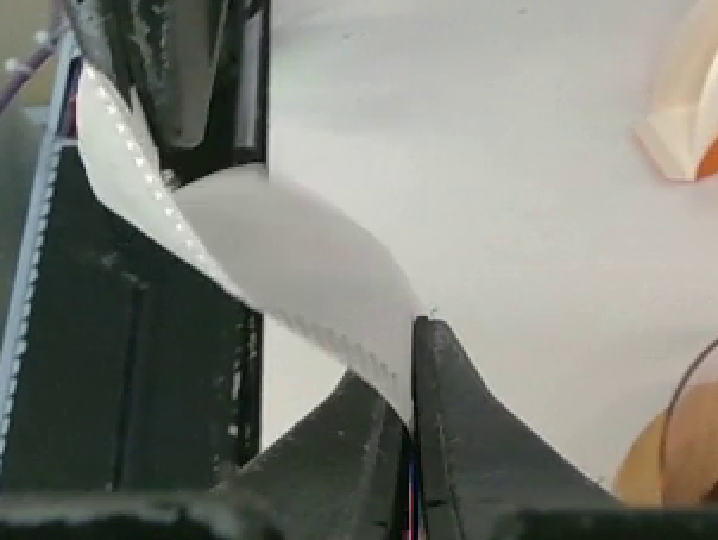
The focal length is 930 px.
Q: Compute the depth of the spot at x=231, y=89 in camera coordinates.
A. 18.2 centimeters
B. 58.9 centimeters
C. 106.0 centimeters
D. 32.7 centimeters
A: B. 58.9 centimeters
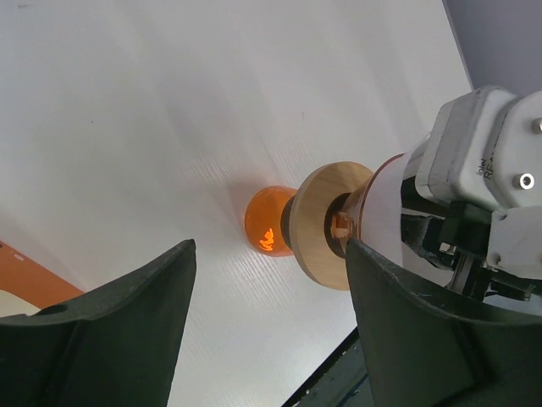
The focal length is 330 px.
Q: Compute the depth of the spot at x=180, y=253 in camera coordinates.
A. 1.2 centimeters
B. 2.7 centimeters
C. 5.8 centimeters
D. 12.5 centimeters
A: D. 12.5 centimeters
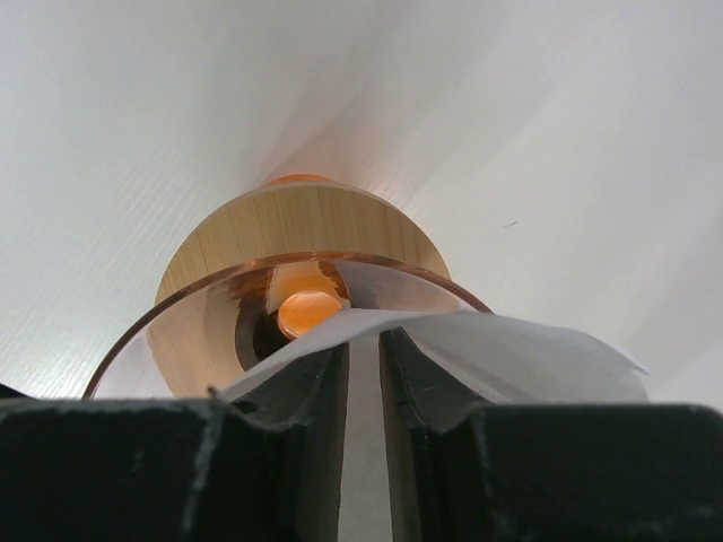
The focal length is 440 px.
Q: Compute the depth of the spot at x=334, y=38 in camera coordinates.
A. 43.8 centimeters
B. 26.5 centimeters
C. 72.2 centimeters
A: B. 26.5 centimeters
